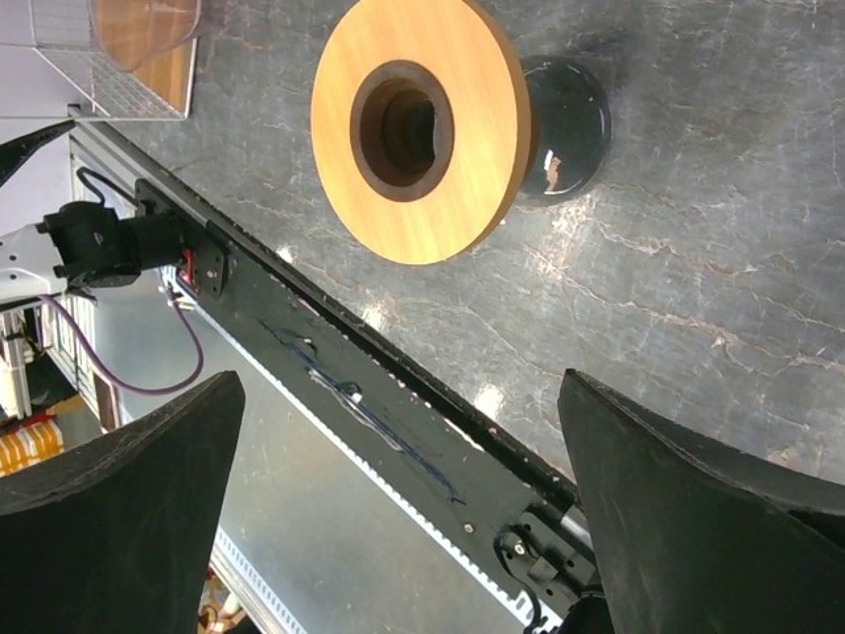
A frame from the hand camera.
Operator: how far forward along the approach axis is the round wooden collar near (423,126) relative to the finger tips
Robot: 16.0 centimeters
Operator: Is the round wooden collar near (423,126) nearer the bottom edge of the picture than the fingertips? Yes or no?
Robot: no
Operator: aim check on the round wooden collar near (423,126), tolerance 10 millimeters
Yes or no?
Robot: no
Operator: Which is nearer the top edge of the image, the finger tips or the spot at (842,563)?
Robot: the finger tips
